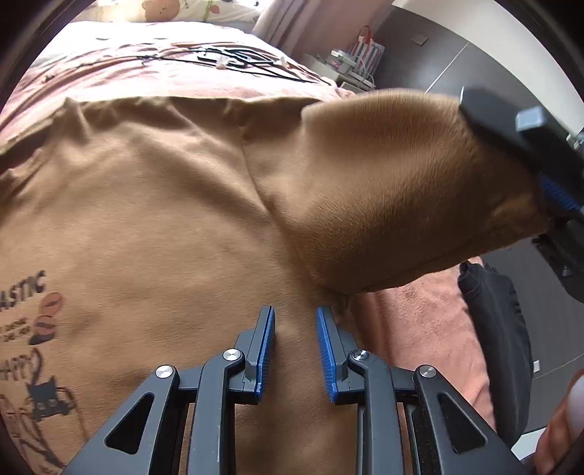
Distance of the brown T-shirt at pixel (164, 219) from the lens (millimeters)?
Maybe 125 mm.
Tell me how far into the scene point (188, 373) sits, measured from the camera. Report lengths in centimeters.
The depth is 6.9 cm.
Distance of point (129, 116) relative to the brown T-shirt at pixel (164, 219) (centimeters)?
Around 12.6 cm, point to point.
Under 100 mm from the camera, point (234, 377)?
yes
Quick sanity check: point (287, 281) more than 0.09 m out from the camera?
yes
